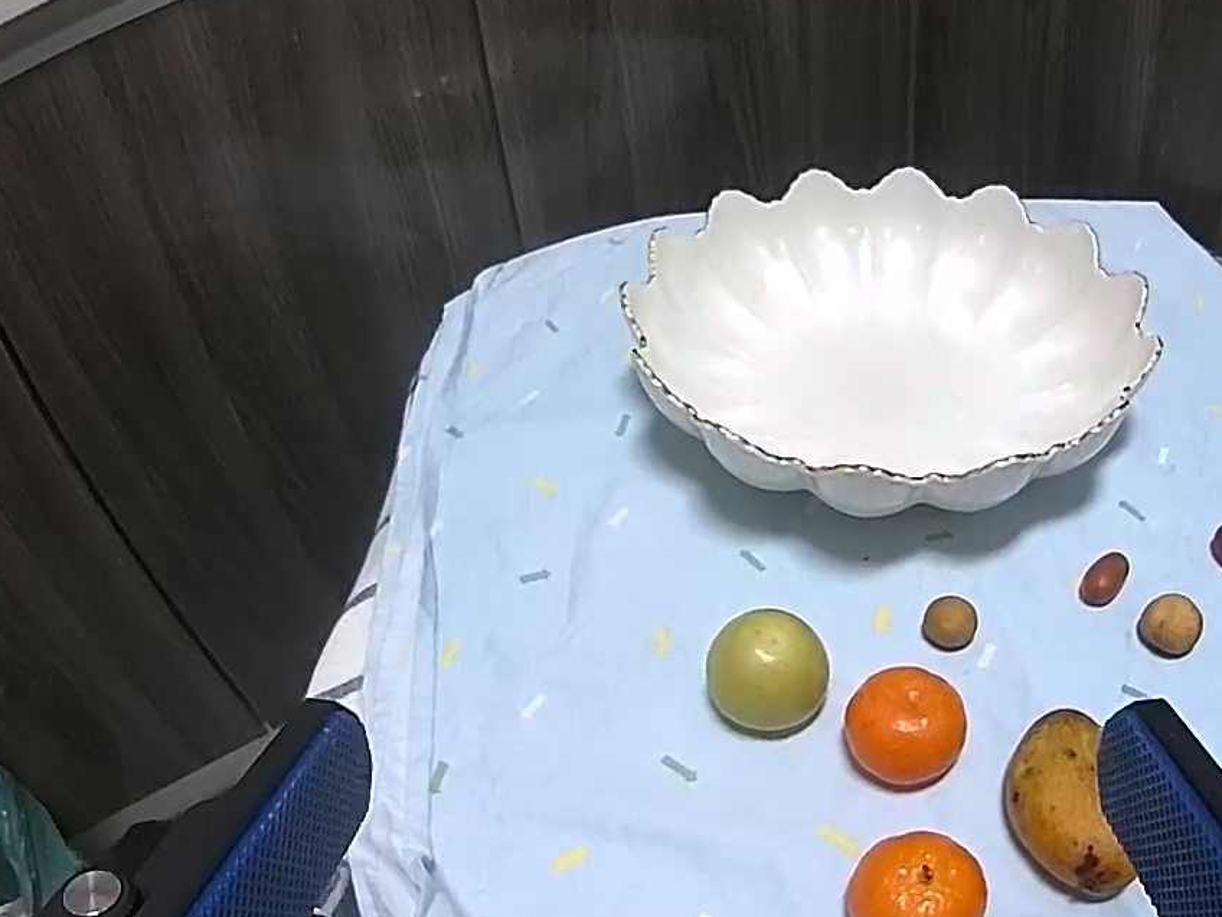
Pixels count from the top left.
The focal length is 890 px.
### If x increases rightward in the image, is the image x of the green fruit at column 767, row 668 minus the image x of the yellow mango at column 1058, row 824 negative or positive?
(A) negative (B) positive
(A) negative

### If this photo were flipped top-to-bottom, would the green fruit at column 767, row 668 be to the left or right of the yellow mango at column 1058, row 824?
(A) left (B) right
(A) left

